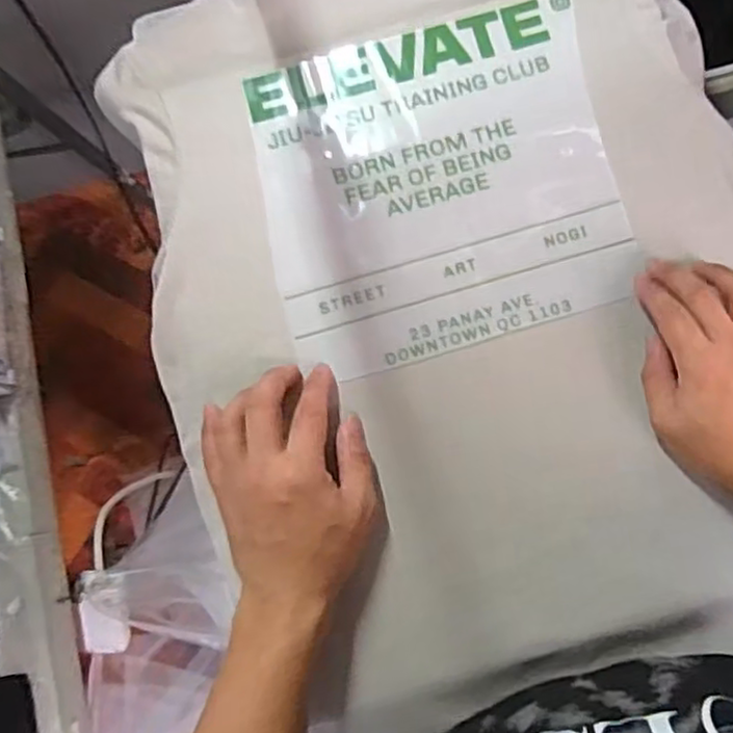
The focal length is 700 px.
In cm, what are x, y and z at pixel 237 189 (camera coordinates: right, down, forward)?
(-8.9, -13.0, 52.5)

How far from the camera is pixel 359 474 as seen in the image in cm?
46.0

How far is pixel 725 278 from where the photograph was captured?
1.405ft

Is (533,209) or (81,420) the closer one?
(533,209)

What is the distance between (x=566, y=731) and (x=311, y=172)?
394mm

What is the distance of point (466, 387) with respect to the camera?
1.539ft

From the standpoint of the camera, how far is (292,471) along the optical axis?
43.9 centimetres

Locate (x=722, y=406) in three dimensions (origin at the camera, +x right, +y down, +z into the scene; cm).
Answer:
(21.8, 2.4, 40.0)

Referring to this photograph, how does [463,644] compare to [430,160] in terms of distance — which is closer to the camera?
[463,644]

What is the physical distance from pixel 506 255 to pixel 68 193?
1260mm

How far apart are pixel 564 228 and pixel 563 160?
5.1 cm

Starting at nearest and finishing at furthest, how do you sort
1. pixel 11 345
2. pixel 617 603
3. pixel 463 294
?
pixel 617 603
pixel 463 294
pixel 11 345

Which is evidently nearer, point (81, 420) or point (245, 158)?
point (245, 158)

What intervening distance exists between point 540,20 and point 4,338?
536mm

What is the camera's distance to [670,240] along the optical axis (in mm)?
464

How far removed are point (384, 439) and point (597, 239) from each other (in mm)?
206

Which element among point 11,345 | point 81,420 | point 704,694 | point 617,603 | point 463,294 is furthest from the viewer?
point 81,420

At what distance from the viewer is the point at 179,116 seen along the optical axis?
0.546 m

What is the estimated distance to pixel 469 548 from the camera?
1.503 feet

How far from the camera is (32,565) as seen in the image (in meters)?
0.661

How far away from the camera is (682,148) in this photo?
0.469 meters

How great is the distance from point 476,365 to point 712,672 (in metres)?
0.230

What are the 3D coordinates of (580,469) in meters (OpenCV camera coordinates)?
(0.145, 0.068, 0.454)
